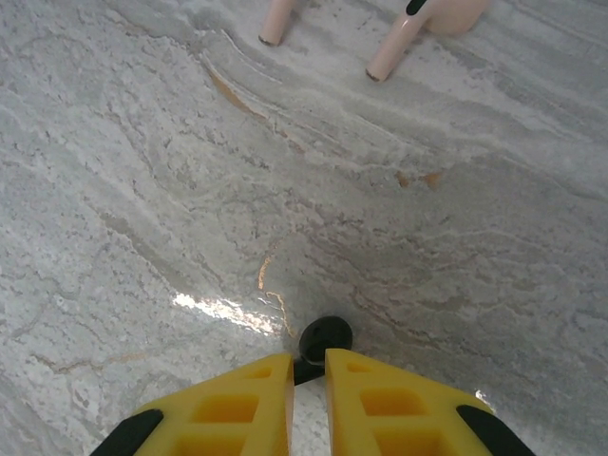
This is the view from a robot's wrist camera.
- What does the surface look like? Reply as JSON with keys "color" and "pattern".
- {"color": "grey", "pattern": "marbled"}
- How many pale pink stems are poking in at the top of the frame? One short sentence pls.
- There are two pale pink stems at the top.
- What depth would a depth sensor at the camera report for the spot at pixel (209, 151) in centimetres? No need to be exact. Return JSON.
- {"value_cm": 11}
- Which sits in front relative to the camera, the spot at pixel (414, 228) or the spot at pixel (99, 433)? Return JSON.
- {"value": "spot at pixel (414, 228)"}
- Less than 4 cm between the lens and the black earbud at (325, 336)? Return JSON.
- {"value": false}
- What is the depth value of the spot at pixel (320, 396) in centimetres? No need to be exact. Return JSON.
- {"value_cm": 11}
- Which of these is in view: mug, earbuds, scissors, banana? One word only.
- Earbuds
